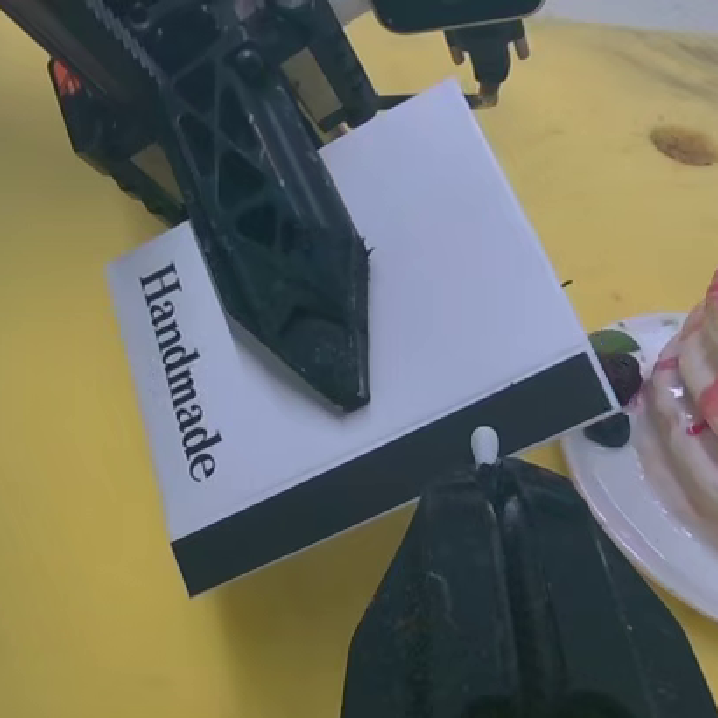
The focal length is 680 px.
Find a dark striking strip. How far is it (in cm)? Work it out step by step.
Pixel: (531, 410)
Edges: (182, 572), (598, 379)
Size in the image = √((598 − 182)² + (572 − 379)²) = 459 px
Actual size ≈ 8.2 cm
Depth = focal length × actual size ÷ size in the image = 680 × 8.2 ÷ 459 = 12.1 cm
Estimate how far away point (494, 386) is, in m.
0.12
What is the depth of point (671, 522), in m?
0.19
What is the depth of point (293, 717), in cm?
14.9
